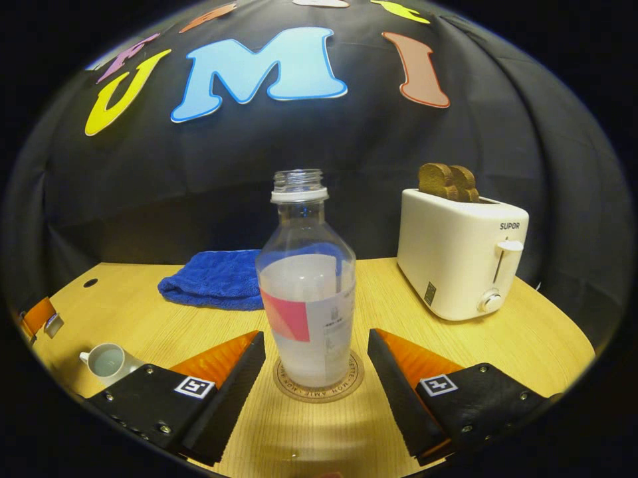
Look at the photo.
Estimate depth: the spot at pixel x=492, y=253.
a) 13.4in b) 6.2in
b
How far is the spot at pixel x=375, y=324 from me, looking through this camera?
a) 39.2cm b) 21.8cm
b
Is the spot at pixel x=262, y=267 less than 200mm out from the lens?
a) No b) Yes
b
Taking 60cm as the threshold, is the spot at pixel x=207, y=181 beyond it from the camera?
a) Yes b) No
b
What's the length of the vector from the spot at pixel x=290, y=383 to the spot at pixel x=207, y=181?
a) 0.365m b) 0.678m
a
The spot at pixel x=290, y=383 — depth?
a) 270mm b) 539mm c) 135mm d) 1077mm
c
